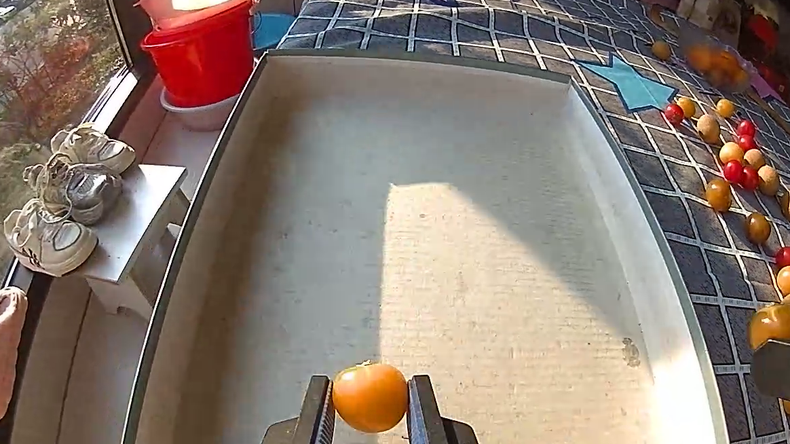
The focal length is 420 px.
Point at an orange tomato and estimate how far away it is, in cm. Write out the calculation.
Pixel: (370, 396)
Endpoints: (370, 361), (370, 433)
Span in pixels = 433 - 361 = 72 px
Actual span ≈ 2.1 cm
Distance from the camera = focal length · actual span / span in pixels = 420 · 2.1 / 72 = 12.2 cm
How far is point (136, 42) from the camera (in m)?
1.000
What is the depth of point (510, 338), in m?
0.165
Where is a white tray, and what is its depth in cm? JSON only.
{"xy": [603, 196], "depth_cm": 20.9}
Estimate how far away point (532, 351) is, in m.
0.162
